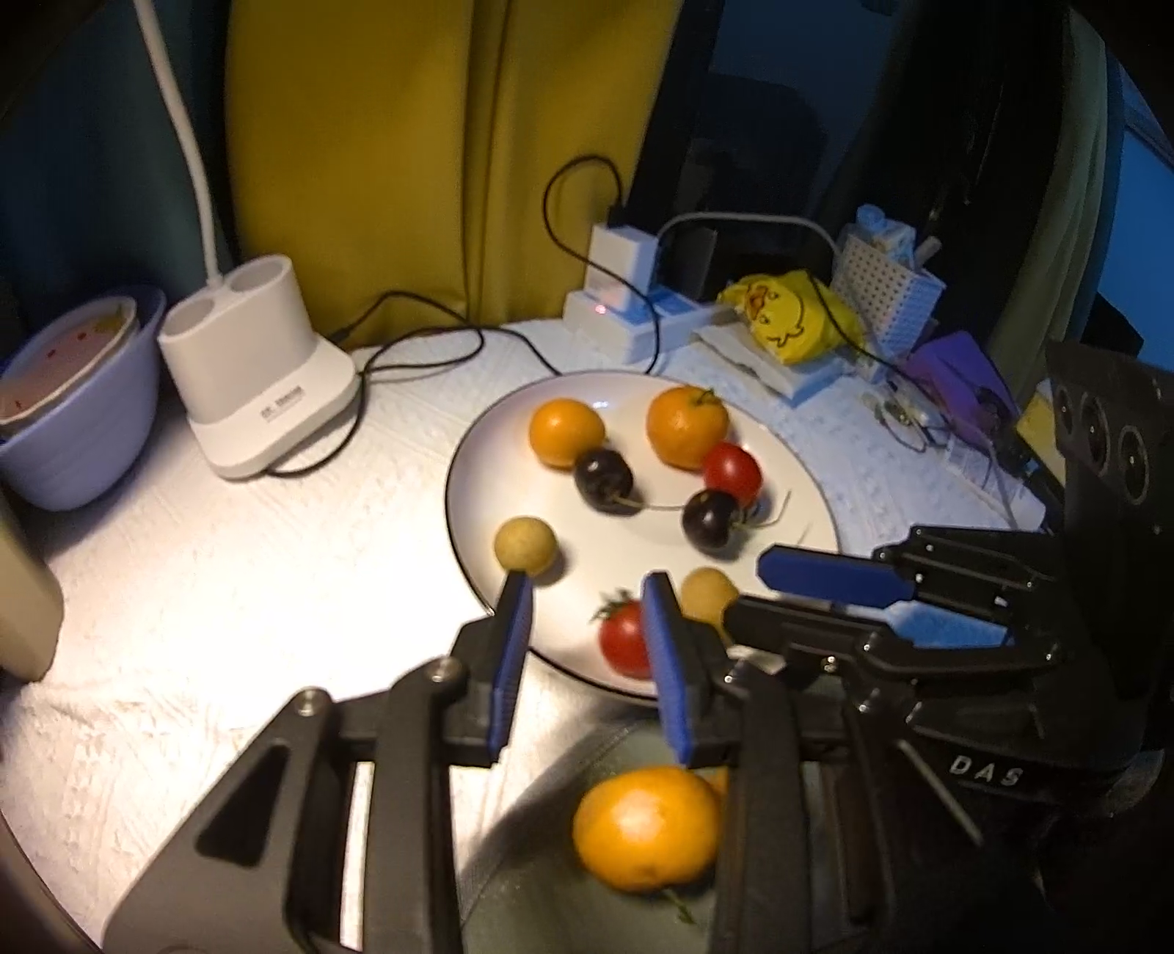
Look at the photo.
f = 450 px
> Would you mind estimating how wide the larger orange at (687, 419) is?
0.038 meters
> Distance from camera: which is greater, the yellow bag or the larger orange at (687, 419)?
the yellow bag
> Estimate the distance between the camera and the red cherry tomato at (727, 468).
0.201 meters
